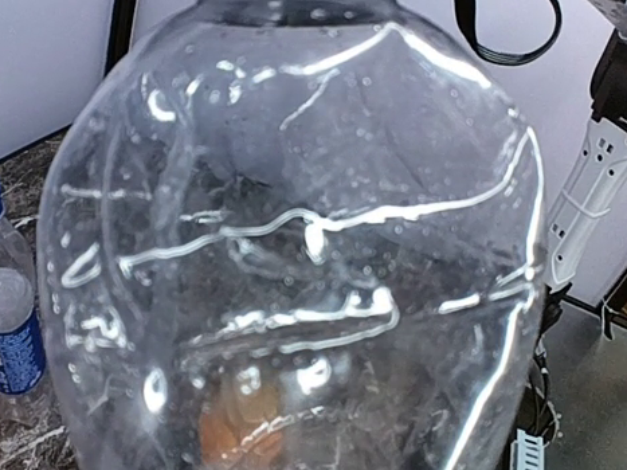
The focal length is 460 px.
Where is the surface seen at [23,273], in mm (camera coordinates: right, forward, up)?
(-179, 246, -26)

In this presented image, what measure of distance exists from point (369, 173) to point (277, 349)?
0.026m

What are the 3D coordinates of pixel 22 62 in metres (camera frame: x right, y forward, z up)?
(-0.443, 0.568, 0.257)

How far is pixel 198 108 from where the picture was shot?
6.2cm

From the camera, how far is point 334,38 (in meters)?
0.062

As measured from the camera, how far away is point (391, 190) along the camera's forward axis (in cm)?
6.2

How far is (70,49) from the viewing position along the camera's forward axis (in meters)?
0.659

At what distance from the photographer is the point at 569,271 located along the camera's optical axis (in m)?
0.446

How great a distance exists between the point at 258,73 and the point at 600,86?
0.422 m

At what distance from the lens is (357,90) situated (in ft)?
0.203

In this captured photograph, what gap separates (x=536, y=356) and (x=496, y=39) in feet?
1.465

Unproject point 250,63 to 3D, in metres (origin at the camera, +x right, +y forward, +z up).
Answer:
(-0.009, 0.062, 0.024)

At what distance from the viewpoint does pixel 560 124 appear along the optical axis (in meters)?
0.617

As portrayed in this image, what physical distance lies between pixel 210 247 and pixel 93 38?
2.683ft

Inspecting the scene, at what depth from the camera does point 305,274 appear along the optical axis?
0.197ft

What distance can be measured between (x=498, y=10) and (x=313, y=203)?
0.644 m

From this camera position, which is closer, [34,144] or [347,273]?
[347,273]

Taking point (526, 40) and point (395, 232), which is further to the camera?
point (526, 40)

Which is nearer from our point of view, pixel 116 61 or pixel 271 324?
pixel 271 324

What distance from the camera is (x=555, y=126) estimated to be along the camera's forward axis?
0.621 metres

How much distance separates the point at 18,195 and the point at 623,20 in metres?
0.689

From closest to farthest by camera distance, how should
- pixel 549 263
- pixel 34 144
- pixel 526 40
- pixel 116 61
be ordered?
1. pixel 549 263
2. pixel 526 40
3. pixel 34 144
4. pixel 116 61

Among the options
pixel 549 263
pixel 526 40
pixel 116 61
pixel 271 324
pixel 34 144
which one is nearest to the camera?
pixel 271 324
